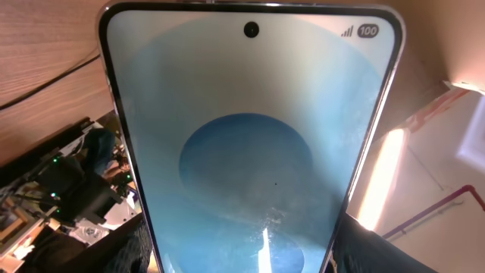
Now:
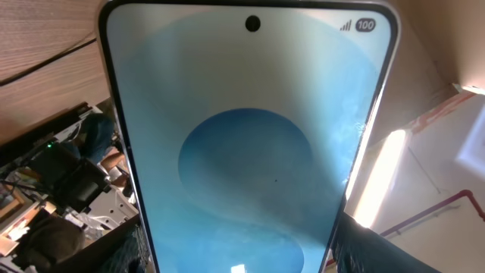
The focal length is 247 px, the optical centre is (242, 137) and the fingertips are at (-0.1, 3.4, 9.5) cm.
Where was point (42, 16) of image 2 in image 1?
[50, 39]
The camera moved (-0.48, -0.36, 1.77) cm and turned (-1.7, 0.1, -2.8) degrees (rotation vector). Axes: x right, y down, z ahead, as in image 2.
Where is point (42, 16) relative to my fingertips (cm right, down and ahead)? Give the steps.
Match in image 1: (50, 39)
Lens distortion: small
Without the rotation = (50, 39) rotated by (1.7, -0.1, 2.8) degrees = (52, 21)
Shift in x = 52 − 42 = 10 px
Pixels from centre = 52 − 242 = -190 px
Depth = (focal length × move right − pixels from centre × move ahead) / shift = (247 × (-0.48) − (-190) × 1.77) / 10 = (-118.56 − (-336.3)) / 10 = 217.74 / 10 = 21.8 cm
Right of the camera ≈ -17.9 cm
Down from the camera ≈ -10.8 cm
Offset = (right, down, depth) − fingertips = (-17.9, -10.8, 21.8) − (-0.1, 3.4, 9.5) = (-17.8, -14.2, 12.3) cm
If I closed now, would that point be between the fingertips? no
